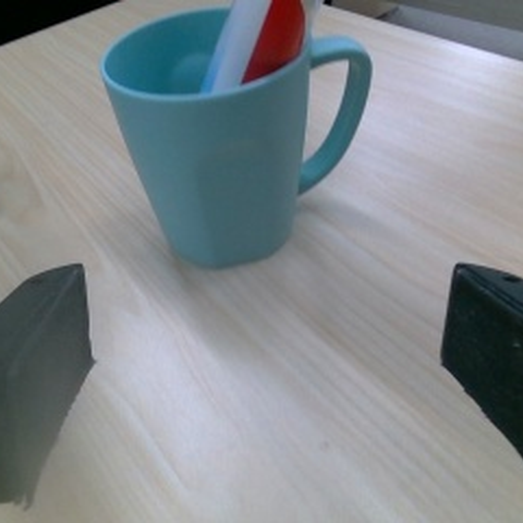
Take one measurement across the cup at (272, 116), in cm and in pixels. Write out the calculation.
Real size ≈ 11.3 cm
Opposite edges: (135, 165), (369, 82)
Size in the image = √((369 - 135)² + (165 - 82)²) = 248 px
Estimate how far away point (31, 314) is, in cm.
7.6
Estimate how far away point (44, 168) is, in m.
0.328
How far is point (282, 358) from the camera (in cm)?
20.7
